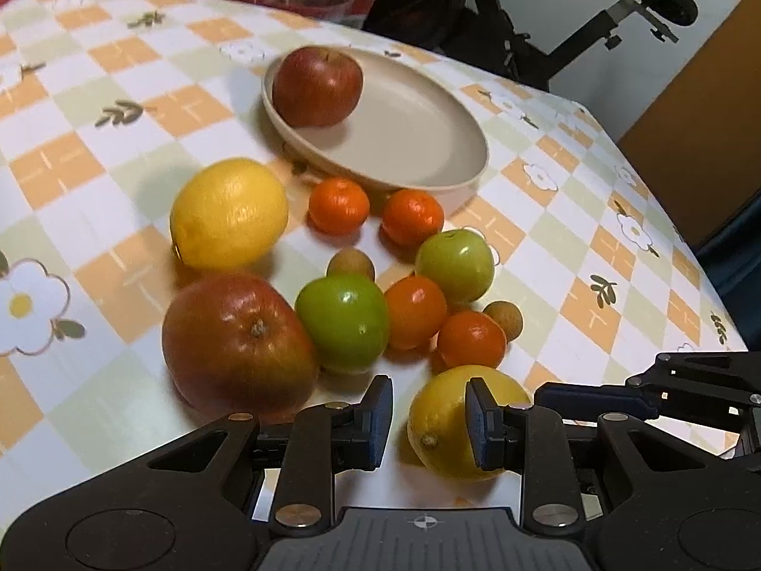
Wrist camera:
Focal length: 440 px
- To pick up the green apple near 456,259, how wide is it across, in centimeters?
= 4.5
- Depth of the green apple near 456,259 from the viewer, in centimeters?
= 24.2
- What's the camera depth reading for the lemon near 229,214, in centimeters?
= 18.2
- Which sits in front relative to the camera, the beige plate or the red apple near 317,82?
= red apple
